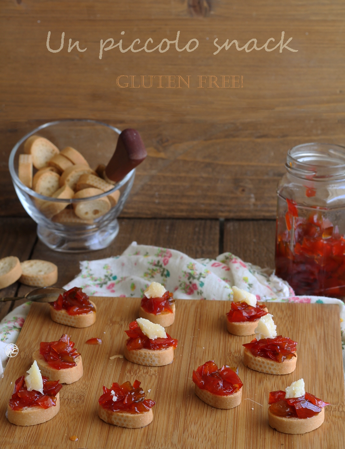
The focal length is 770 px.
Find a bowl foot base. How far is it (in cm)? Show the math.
Pixel: (78, 238)
Edges: (40, 240), (115, 237)
Size in pixels = √((115 - 40)² + (240 - 237)²) = 75 px
True size ≈ 7.1 cm
Depth = focal length · true size / size in pixels = 770 · 7.1 / 75 = 72.9 cm
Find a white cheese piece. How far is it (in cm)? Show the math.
Pixel: (34, 378)
Edges: (33, 360), (35, 390)
Size in pixels = √((35 - 33)² + (390 - 360)²) = 30 px
True size ≈ 2.0 cm
Depth = focal length · true size / size in pixels = 770 · 2.0 / 30 = 51.3 cm
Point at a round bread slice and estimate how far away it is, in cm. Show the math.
Pixel: (295, 423)
Edges: (268, 423), (323, 421)
Size in pixels = √((323 - 268)² + (423 - 421)²) = 55 px
True size ≈ 3.5 cm
Depth = focal length · true size / size in pixels = 770 · 3.5 / 55 = 49.0 cm
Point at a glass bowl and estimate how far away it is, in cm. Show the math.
Pixel: (67, 219)
Edges: (74, 251), (75, 120)
Size in pixels = √((75 - 74)² + (251 - 120)²) = 131 px
True size ≈ 12.5 cm
Depth = focal length · true size / size in pixels = 770 · 12.5 / 131 = 73.5 cm
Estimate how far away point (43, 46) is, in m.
0.715
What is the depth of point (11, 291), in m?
0.667
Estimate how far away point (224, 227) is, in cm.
77.2
